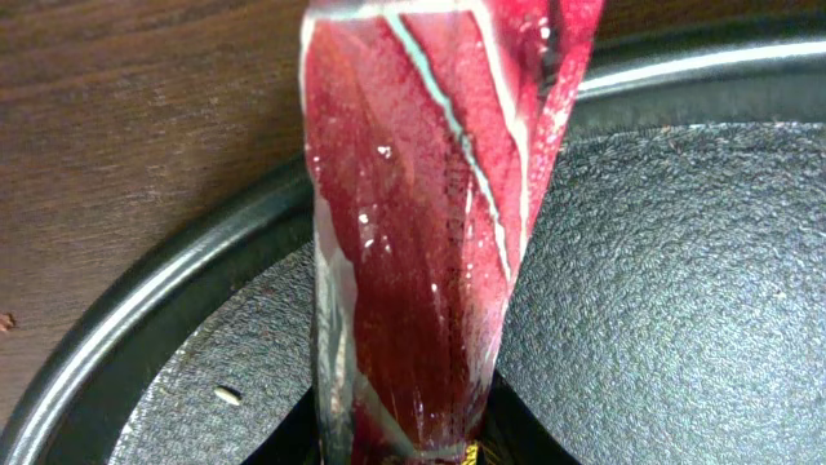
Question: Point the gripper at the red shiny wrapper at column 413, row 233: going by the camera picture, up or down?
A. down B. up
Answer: B.

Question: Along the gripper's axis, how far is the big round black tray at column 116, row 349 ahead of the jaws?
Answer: 1.3 centimeters.

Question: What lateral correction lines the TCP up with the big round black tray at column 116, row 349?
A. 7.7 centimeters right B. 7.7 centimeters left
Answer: B.

